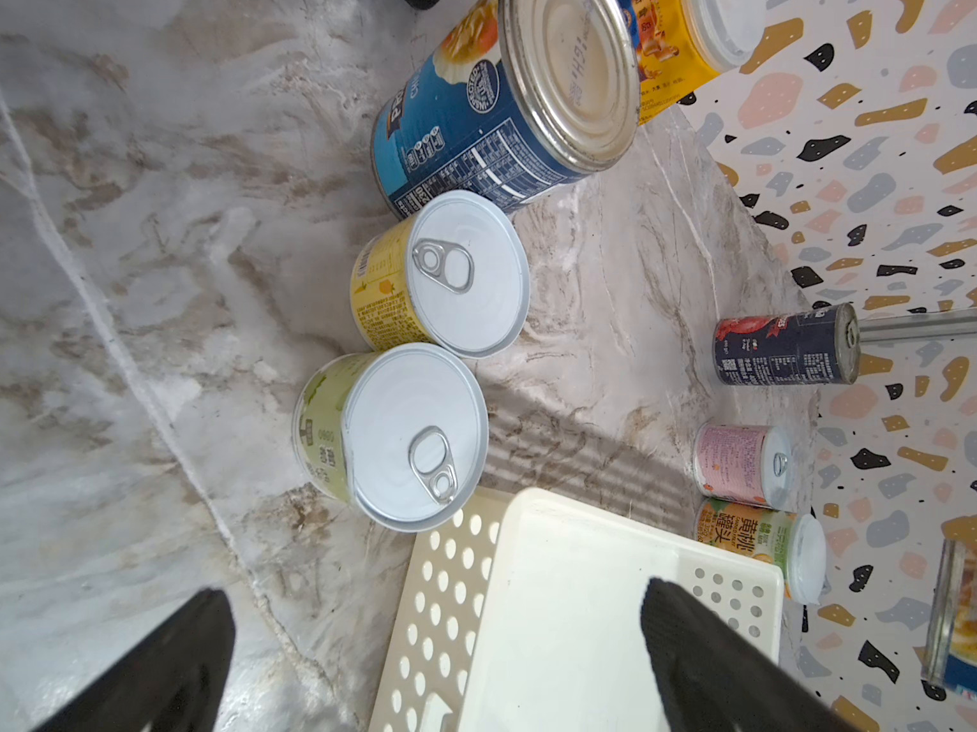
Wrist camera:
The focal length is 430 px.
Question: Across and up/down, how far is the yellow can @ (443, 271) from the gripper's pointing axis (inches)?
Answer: Right 0.1 inches; up 1.4 inches.

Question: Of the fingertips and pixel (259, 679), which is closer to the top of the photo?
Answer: The fingertips.

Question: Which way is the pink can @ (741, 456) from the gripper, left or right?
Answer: Right.

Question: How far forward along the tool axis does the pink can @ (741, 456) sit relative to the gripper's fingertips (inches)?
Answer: ~10.6 inches.

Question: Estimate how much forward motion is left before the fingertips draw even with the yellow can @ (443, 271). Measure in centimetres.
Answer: ~12.9 centimetres.

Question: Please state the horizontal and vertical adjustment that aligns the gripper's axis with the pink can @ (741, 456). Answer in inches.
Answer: Right 11.5 inches; down 6.8 inches.

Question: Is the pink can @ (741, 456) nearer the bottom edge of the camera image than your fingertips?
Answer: No.

